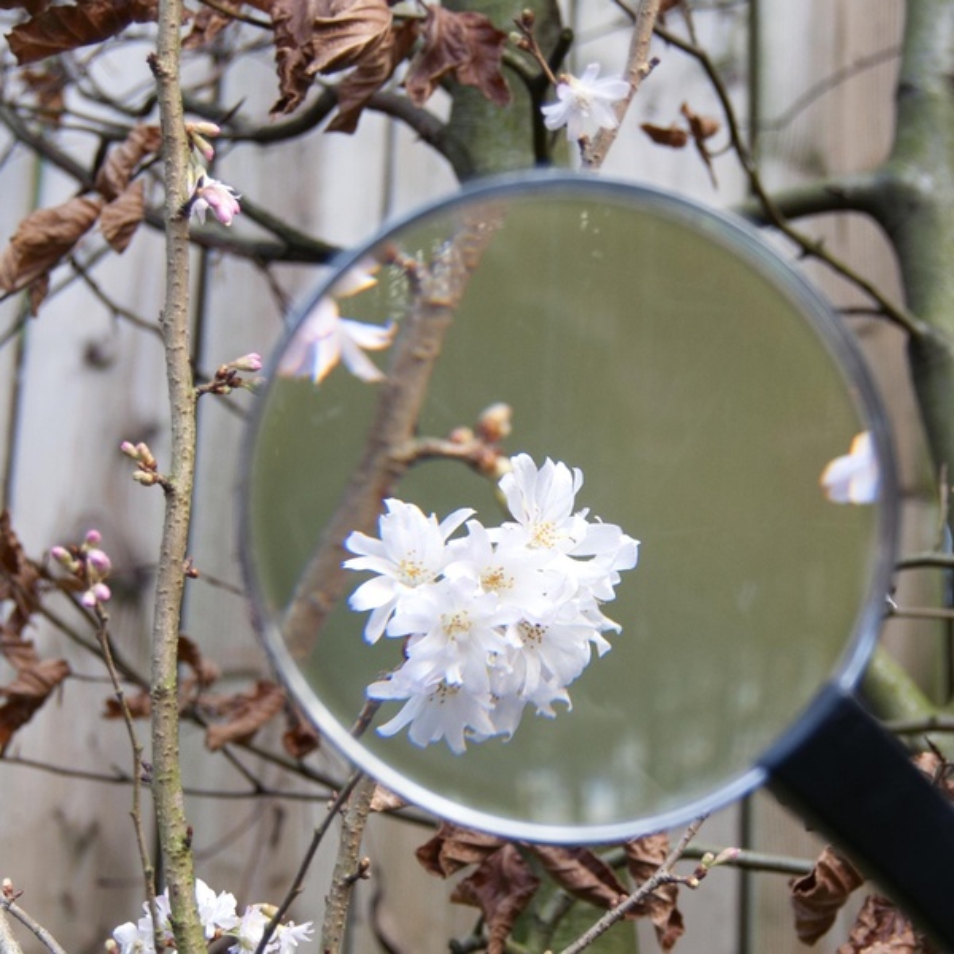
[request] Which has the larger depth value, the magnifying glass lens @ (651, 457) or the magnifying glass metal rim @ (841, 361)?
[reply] magnifying glass lens
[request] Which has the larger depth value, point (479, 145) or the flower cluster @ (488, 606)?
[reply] point (479, 145)
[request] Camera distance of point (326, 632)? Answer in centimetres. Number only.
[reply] 30.1
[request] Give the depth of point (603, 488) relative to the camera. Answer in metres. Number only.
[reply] 0.311
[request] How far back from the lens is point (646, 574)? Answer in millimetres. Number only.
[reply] 309
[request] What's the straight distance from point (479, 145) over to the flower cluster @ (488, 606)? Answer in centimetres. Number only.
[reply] 20.0
